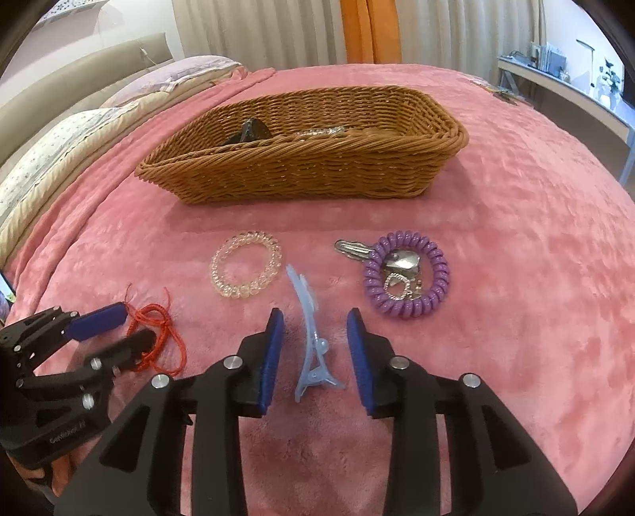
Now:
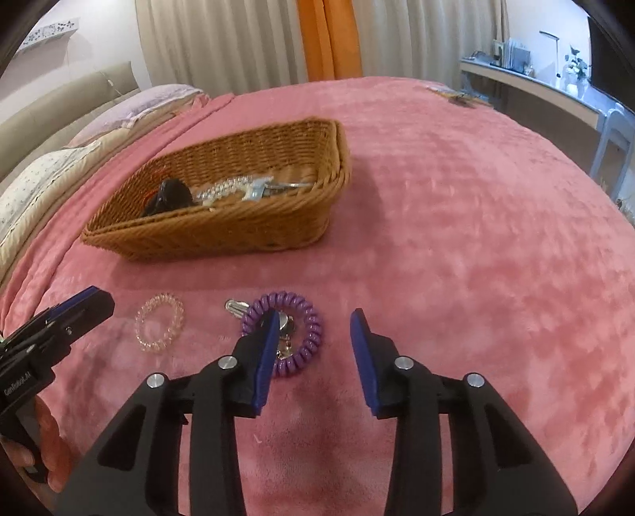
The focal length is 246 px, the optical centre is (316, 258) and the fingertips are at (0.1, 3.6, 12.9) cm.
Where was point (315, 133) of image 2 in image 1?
[398, 101]
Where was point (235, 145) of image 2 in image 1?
[314, 101]
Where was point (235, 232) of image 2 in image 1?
[349, 168]
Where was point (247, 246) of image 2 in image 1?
[352, 189]
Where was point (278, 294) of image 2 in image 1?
[403, 233]
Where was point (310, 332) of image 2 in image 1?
[441, 272]
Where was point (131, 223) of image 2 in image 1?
[212, 150]
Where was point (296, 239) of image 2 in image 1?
[407, 187]
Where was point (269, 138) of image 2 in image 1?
[351, 99]
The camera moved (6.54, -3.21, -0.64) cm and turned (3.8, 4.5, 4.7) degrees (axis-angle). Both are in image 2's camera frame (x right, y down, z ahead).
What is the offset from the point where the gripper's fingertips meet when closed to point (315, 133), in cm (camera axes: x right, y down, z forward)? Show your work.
In image 1: (398, 101)
Lens distortion: too large to triangulate
Estimated depth ≈ 26.1 cm
Right of the camera ≈ -0.1 cm
Down from the camera ≈ -14.6 cm
From the fingertips = (right, down, depth) − fingertips = (-0.1, -14.6, 26.1) − (0.1, 3.6, 12.9) = (-0.2, -18.2, 13.2) cm
If I closed now, would that point be between the fingertips? no
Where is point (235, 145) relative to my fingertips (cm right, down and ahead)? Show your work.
In image 1: (314, 101)
Lens distortion: too large to triangulate
Estimated depth ≈ 27.7 cm
Right of the camera ≈ -10.3 cm
Down from the camera ≈ -14.3 cm
From the fingertips = (right, down, depth) − fingertips = (-10.3, -14.3, 27.7) − (0.1, 3.6, 12.9) = (-10.4, -17.9, 14.8) cm
If I closed now, would that point be between the fingertips? no
